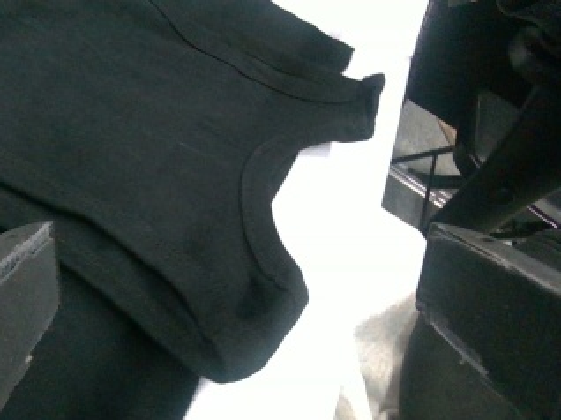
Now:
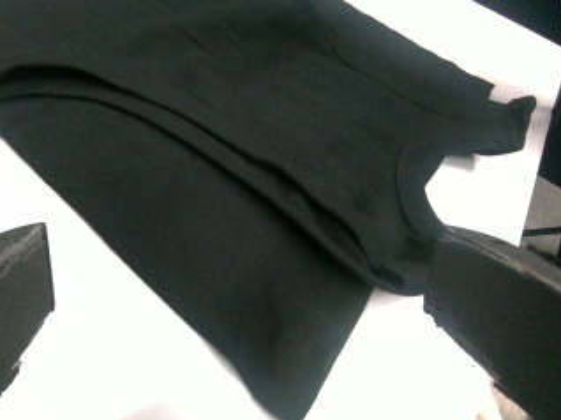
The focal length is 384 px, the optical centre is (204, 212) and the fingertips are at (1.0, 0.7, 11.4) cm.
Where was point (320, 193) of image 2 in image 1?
[141, 244]
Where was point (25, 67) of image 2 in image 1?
out of view
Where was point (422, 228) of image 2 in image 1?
[265, 262]
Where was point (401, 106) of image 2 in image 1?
[251, 93]
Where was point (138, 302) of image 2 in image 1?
out of view
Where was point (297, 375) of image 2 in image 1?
out of view
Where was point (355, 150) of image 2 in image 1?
[194, 166]
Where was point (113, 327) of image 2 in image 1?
out of view
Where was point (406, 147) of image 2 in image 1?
[255, 149]
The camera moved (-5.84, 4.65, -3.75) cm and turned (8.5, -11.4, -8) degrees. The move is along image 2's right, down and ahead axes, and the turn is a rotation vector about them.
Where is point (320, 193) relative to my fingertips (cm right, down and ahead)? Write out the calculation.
In image 1: (141, 244)
Lens distortion: small
With the camera's turn undone = (141, 244) rotated by (-8.5, 11.4, 8) degrees = (209, 298)
Parallax in x = 209 - 320 = -111 px
Pixels from centre = 209 - 204 = 5 px
Depth = (focal length * move right - pixels from centre * move ahead) / parallax = (384 * (-5.84) - 5 * (-3.75)) / (-111) = (-2242.56 - (-18.75)) / (-111) = -2223.81 / (-111) = 20.0 cm
Right of the camera = (x - centre x) * depth / focal length = (320 - 204) * 20.0 / 384 = 6.0 cm
Down from the camera = (y - centre y) * depth / focal length = (193 - 212) * 20.0 / 384 = -1.0 cm
From the fingertips = (right, down, depth) - fingertips = (6.0, -1.0, 20.0) - (1.0, 0.7, 11.4) = (5.0, -1.7, 8.6) cm
If I closed now, would that point be between the fingertips? no
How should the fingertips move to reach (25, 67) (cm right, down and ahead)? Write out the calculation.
In image 1: out of view, so can't triangulate
Depth ~ 21.2 cm
Right of the camera = (x - centre x) * depth / focal length = (25 - 204) * 21.2 / 384 = -9.9 cm
Down from the camera = (y - centre y) * depth / focal length = (67 - 212) * 21.2 / 384 = -8.0 cm
From the fingertips = (right, down, depth) - fingertips = (-9.9, -8.0, 21.2) - (1.0, 0.7, 11.4) = (-10.9, -8.7, 9.8) cm
If I closed now, would that point be between the fingertips? no
